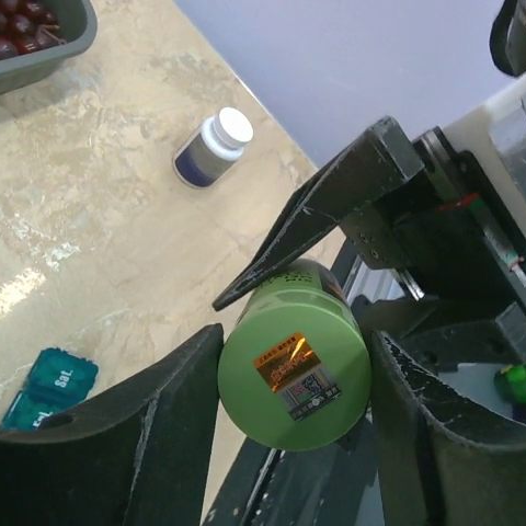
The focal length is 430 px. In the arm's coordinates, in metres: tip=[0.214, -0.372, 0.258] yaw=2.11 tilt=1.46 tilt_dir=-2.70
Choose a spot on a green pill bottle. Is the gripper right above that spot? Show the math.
Green pill bottle: at (294, 372)
Going straight down, the gripper lands at: (80, 442)
Gap right in the image ~ -0.006 m, ignoring height (the point only appears right of the landing spot because of the viewpoint)
Gap up in the image ~ -0.016 m, ignoring height (the point only appears above the landing spot because of the viewpoint)
Image right, in the arm's axes = (cos(yaw), sin(yaw)) = (cos(2.11), sin(2.11)) = (-0.513, 0.858)
Image up, in the arm's axes = (-sin(yaw), cos(yaw)) = (-0.858, -0.513)
Move = gap right * image right + gap up * image up = -0.006 * (-0.513, 0.858) + (-0.016) * (-0.858, -0.513) = (0.017, 0.003) m
Target = tip + move = (0.214, -0.372) + (0.017, 0.003) = (0.231, -0.369) m
Length of the move = sqrt(0.017**2 + 0.003**2) = 0.017 m
Lined up (within 0.02 m)? 0.017 < 0.02, so yes
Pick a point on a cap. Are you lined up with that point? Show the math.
Cap: at (232, 128)
Going straight down, the gripper lands at: (80, 442)
Gap right in the image ~ 0.033 m
Gap up in the image ~ 0.280 m
Image right, in the arm's axes = (cos(yaw), sin(yaw)) = (cos(2.11), sin(2.11)) = (-0.513, 0.858)
Image up, in the arm's axes = (-sin(yaw), cos(yaw)) = (-0.858, -0.513)
Move = gap right * image right + gap up * image up = 0.033 * (-0.513, 0.858) + 0.280 * (-0.858, -0.513) = (-0.257, -0.115) m
Target = tip + move = (0.214, -0.372) + (-0.257, -0.115) = (-0.043, -0.487) m
Length of the move = sqrt((-0.257)**2 + (-0.115)**2) = 0.282 m
Lined up (within 0.02 m)? 0.282 >= 0.02, so no
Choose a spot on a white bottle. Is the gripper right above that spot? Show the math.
White bottle: at (214, 148)
Going straight down, the gripper lands at: (80, 442)
Gap right in the image ~ 0.028 m
Gap up in the image ~ 0.267 m
Image right, in the arm's axes = (cos(yaw), sin(yaw)) = (cos(2.11), sin(2.11)) = (-0.513, 0.858)
Image up, in the arm's axes = (-sin(yaw), cos(yaw)) = (-0.858, -0.513)
Move = gap right * image right + gap up * image up = 0.028 * (-0.513, 0.858) + 0.267 * (-0.858, -0.513) = (-0.243, -0.113) m
Target = tip + move = (0.214, -0.372) + (-0.243, -0.113) = (-0.029, -0.485) m
Length of the move = sqrt((-0.243)**2 + (-0.113)**2) = 0.268 m
Lined up (within 0.02 m)? 0.268 >= 0.02, so no
